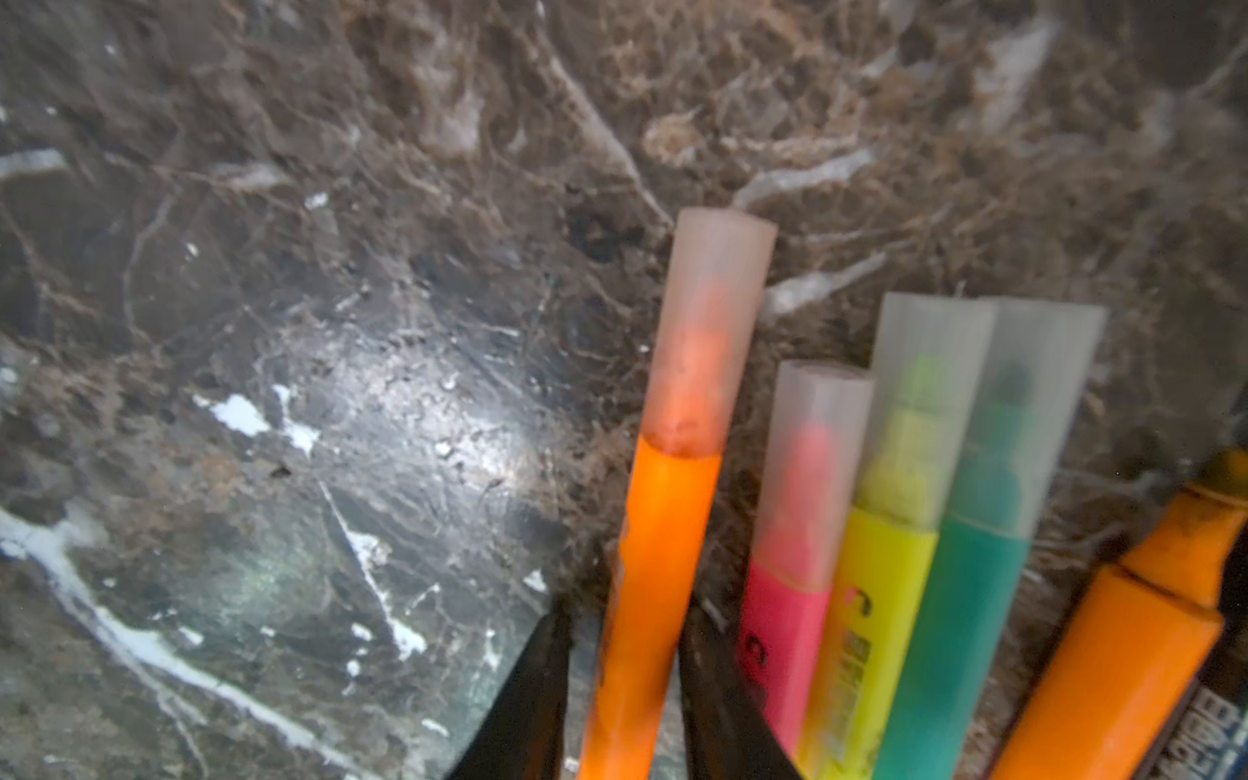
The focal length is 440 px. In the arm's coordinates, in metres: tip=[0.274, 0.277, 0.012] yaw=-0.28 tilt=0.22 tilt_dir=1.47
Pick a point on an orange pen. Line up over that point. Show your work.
Orange pen: at (708, 334)
Where the gripper would land: (624, 637)
Gap right in the image ≈ 0.014 m
Gap up in the image ≈ 0.063 m
Image right, in the arm's axes = (cos(yaw), sin(yaw)) = (cos(-0.28), sin(-0.28)) = (0.961, -0.276)
Image up, in the arm's axes = (-sin(yaw), cos(yaw)) = (0.276, 0.961)
Move = gap right * image right + gap up * image up = 0.014 * (0.961, -0.276) + 0.063 * (0.276, 0.961) = (0.031, 0.057) m
Goal = tip + move = (0.274, 0.277) + (0.031, 0.057) = (0.305, 0.334) m
Length of the move = sqrt(0.031^2 + 0.057^2) = 0.065 m
Lined up already (within 0.02 m)? 0.065 >= 0.02, so no
